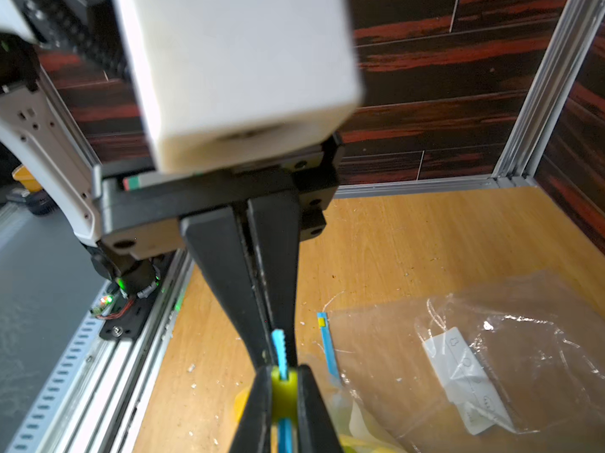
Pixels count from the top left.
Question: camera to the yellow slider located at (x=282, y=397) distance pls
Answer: The camera is 84 mm from the yellow slider located at (x=282, y=397).

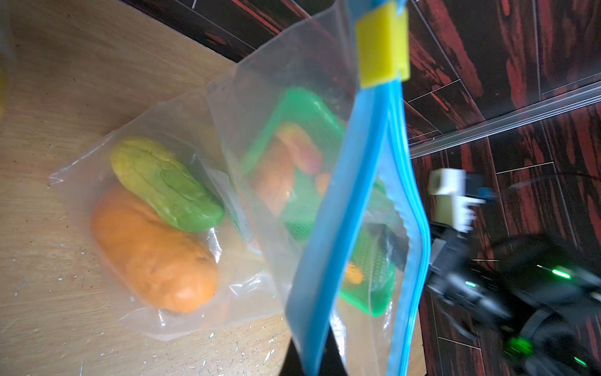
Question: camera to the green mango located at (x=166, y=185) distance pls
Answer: The camera is 209 mm from the green mango located at (x=166, y=185).

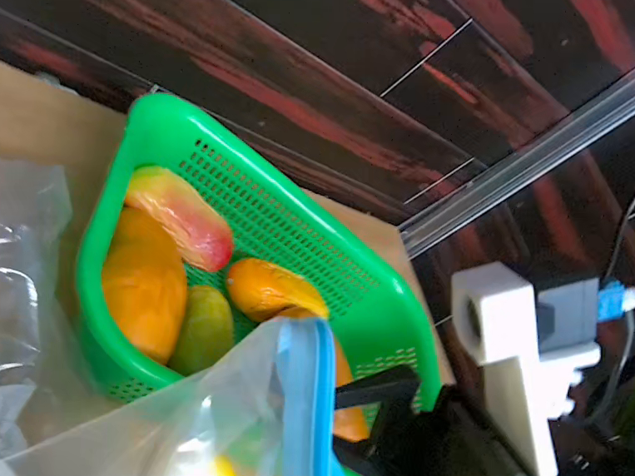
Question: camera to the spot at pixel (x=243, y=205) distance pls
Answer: The camera is 528 mm from the spot at pixel (x=243, y=205).

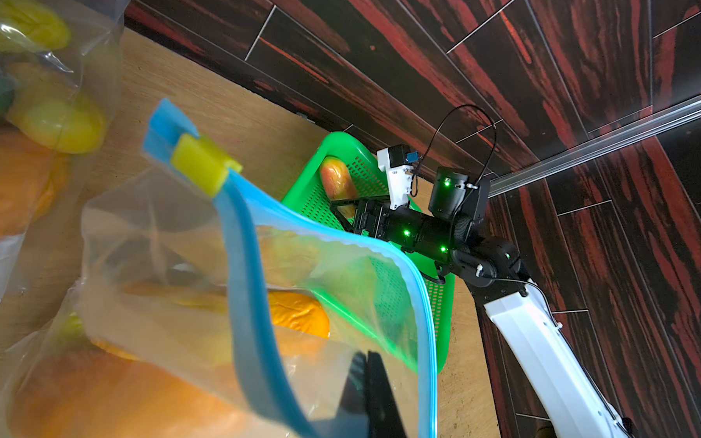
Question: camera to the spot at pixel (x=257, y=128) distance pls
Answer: The camera is 449 mm from the spot at pixel (x=257, y=128).

